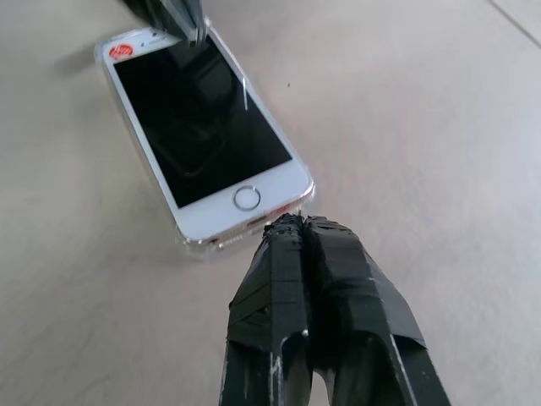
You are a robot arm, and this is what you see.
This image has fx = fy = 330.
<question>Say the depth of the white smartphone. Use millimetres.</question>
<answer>143</answer>
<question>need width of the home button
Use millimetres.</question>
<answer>11</answer>
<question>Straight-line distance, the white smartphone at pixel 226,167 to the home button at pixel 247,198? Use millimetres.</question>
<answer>17</answer>
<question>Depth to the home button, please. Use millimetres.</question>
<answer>137</answer>
